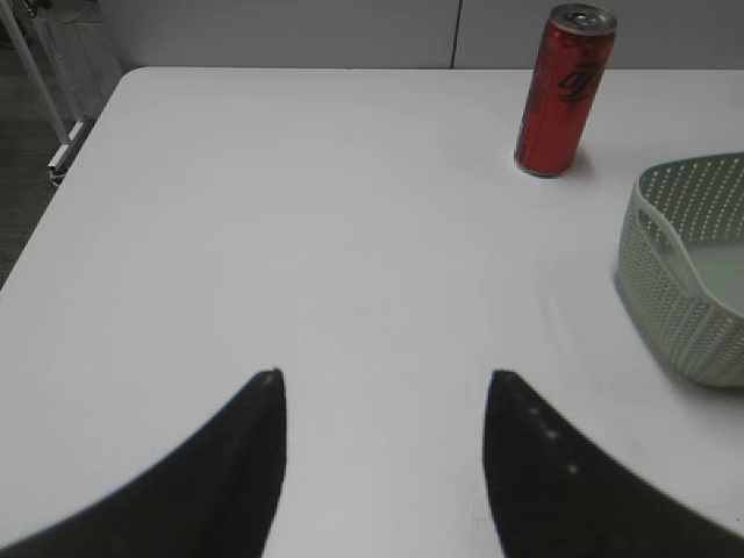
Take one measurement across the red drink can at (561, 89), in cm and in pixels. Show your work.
Real span: about 5.7 cm
Edges: (531, 82), (594, 98)
Span in the image = sqrt((594 - 531)^2 + (98 - 82)^2) = 65 px
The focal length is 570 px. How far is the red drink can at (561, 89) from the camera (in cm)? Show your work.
Distance = focal length * real span / span in the image = 570 * 5.7 / 65 = 50.0 cm
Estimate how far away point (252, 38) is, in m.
0.709
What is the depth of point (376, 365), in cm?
42.4
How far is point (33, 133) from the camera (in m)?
1.839
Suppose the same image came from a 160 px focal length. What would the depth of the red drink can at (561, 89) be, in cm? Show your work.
Distance = focal length * real span / span in the image = 160 * 5.7 / 65 = 14.0 cm
